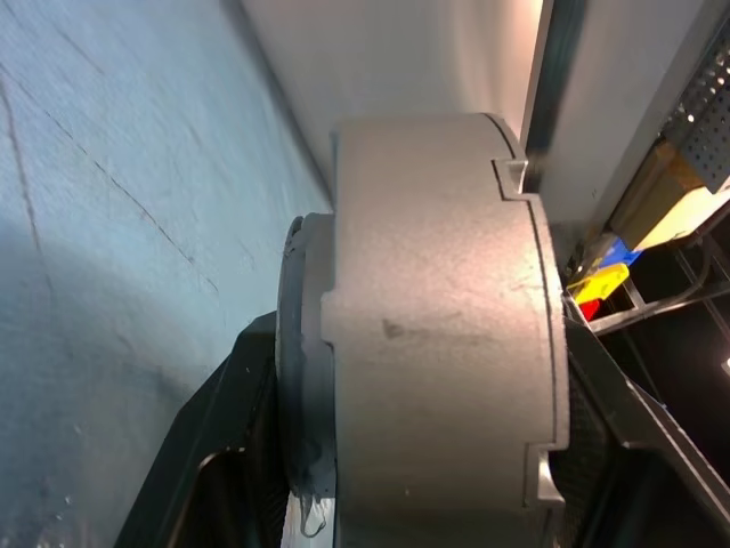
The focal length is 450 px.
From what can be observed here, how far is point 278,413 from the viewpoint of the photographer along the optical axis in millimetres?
71

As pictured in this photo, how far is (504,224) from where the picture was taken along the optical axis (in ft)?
0.22

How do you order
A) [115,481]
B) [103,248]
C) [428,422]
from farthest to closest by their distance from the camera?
[103,248] → [115,481] → [428,422]

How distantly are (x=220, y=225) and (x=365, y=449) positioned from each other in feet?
0.67

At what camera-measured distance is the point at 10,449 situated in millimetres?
88

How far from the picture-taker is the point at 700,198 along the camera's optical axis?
570 millimetres

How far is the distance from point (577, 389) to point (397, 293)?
0.105 ft

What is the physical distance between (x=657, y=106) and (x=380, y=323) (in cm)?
55.8

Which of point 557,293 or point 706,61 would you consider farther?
point 706,61

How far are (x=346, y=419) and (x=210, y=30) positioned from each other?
38.6cm

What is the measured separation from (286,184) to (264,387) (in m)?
0.40

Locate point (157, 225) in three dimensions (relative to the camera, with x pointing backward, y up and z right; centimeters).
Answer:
(-17.5, 2.1, -8.1)

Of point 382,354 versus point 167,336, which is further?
point 167,336

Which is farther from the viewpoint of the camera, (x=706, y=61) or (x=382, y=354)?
(x=706, y=61)

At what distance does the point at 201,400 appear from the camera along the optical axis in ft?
0.22

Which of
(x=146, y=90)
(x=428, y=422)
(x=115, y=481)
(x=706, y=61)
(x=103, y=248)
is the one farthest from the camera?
(x=706, y=61)

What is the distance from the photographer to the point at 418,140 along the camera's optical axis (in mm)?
74

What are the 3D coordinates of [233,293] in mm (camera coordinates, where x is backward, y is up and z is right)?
(-226, -7, -66)

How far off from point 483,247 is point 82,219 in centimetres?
12.2

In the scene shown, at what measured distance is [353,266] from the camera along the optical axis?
63 mm

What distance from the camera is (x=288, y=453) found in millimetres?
73

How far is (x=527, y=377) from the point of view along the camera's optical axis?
6.0 centimetres

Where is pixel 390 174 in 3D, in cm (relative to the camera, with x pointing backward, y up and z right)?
(-7.0, 1.6, 0.4)
